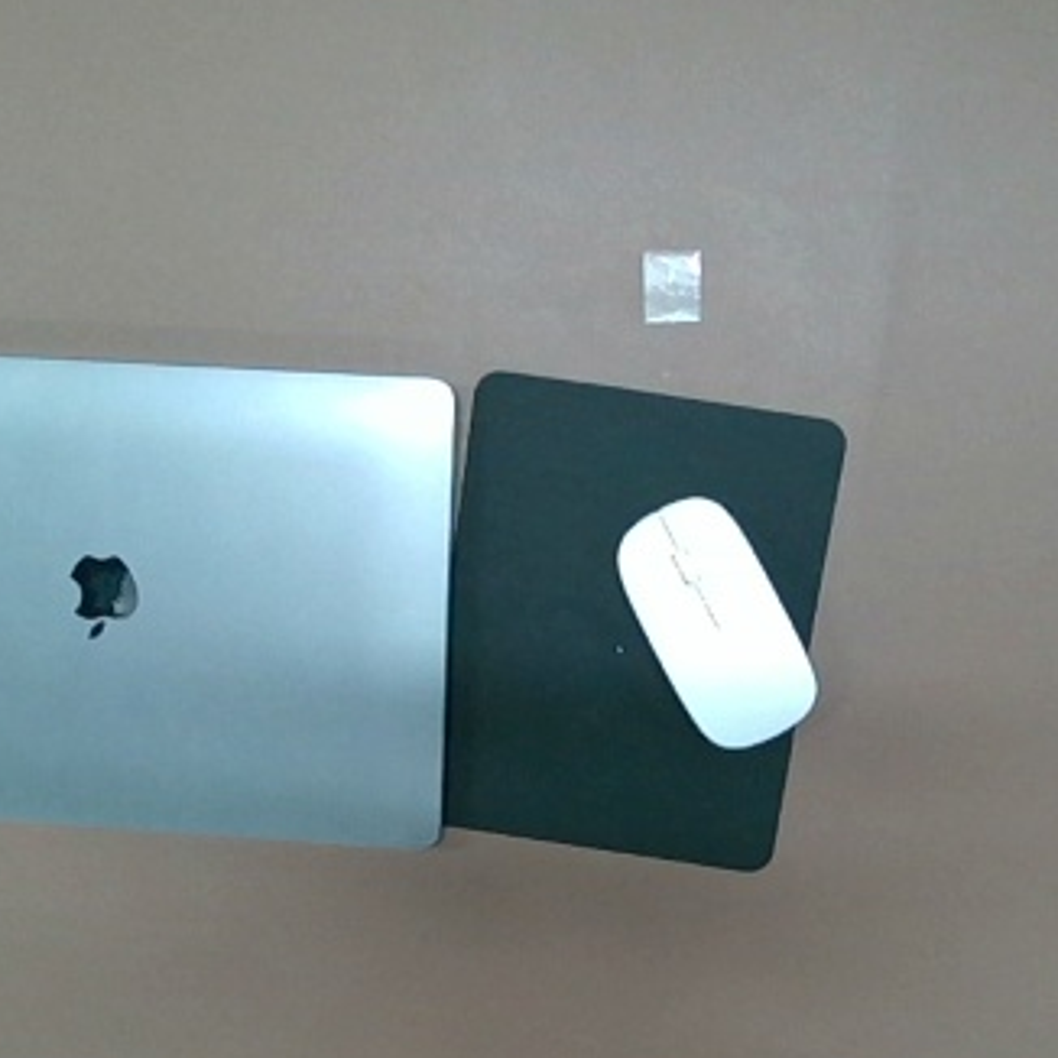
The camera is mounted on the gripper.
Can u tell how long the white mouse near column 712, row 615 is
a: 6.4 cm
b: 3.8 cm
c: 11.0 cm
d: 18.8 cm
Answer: c
